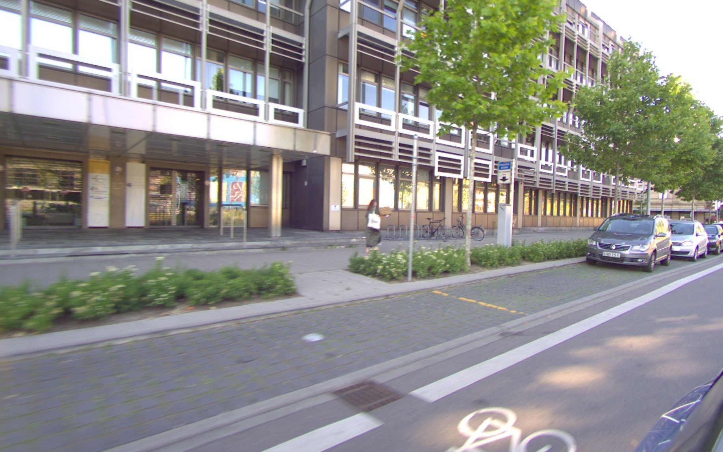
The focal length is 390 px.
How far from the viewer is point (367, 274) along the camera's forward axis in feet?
27.5

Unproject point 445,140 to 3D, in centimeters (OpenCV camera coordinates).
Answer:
(414, -401, 1908)

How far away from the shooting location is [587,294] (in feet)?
25.4

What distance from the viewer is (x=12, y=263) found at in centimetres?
780

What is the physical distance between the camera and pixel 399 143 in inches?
732

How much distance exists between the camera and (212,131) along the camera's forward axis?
10.0m

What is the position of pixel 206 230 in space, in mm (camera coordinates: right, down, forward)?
(-5310, 163, 13424)

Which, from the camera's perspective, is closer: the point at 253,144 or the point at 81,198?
the point at 253,144

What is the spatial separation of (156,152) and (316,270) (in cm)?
989

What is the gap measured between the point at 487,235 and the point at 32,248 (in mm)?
19333

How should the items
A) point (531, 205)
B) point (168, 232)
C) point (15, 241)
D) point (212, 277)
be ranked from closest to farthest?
point (212, 277), point (15, 241), point (168, 232), point (531, 205)

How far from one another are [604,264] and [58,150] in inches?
716

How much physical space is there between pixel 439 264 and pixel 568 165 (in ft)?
95.2

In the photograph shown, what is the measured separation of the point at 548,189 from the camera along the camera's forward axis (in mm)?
33273

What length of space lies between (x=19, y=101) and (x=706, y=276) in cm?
1667

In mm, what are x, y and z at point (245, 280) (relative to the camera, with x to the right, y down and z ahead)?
(-1815, 816, 6104)

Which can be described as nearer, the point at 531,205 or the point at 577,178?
the point at 531,205

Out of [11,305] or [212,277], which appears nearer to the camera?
[11,305]

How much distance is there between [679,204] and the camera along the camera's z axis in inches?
2589

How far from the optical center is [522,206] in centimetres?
2589

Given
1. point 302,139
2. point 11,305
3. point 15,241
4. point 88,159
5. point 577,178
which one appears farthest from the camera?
point 577,178

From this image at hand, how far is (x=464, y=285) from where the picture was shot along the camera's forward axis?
26.9 ft

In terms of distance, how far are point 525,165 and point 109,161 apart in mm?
22971
